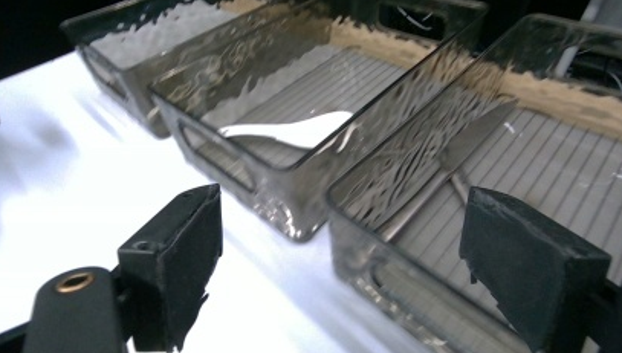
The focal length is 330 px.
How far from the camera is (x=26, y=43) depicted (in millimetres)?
720

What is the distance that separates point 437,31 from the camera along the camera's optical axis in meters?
0.345

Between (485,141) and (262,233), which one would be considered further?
(485,141)

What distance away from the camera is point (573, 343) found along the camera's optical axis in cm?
6.6

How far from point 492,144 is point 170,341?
0.289 m

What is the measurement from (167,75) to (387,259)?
254 millimetres

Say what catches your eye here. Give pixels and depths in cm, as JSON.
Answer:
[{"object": "white spoon", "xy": [291, 129], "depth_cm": 29.5}, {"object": "thin metal utensil", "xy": [436, 187], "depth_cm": 25.3}]

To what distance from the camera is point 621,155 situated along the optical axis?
0.261 metres

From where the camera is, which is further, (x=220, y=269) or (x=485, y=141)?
(x=485, y=141)

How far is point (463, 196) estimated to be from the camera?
0.245 meters

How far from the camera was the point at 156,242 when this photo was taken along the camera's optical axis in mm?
63

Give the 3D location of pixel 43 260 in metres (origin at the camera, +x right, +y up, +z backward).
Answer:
(-0.200, -0.063, -0.245)

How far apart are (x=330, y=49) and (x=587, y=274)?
0.394 meters

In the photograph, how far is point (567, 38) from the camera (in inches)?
10.52

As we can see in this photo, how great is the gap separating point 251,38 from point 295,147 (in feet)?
0.437

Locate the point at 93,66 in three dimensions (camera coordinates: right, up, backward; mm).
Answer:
(-225, 114, -341)

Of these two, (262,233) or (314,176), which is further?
(262,233)

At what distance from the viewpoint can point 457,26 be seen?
1.052 feet
